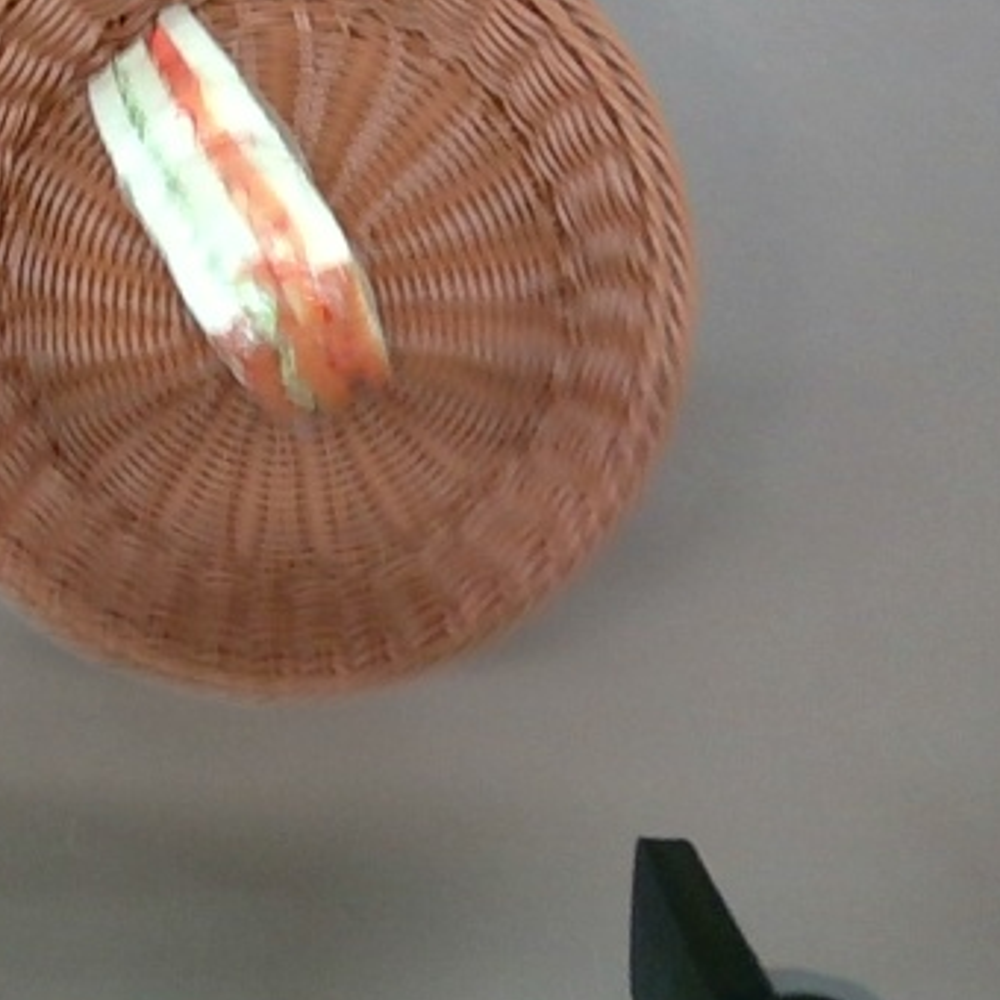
* **TCP to the sandwich along tool axis:** 203 millimeters
* **the basket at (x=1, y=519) lateral side vs the fingertips:** left
* **distance from camera to the basket:** 429 millimeters
* **required lateral move for the sandwich:** left
* **Fingers up or down in cam image for the sandwich:** up
